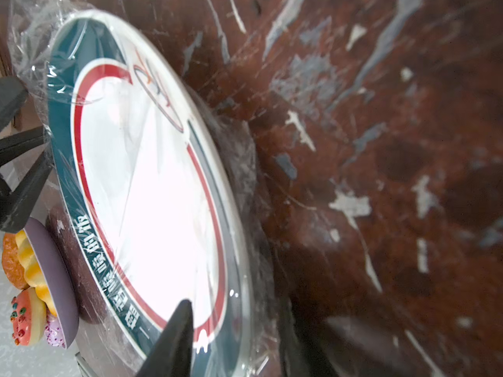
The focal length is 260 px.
**Question:** If the image is split into two equal columns numbered 0 and 1 from the left, which holds the plastic wrap seen at x=155, y=165, column 0 or column 1?
A: column 0 B: column 1
**Answer:** A

**Question:** If you faced the camera, which of your ears, left or right, would be nearer to the plastic wrap seen at x=155, y=165?
A: right B: left
**Answer:** A

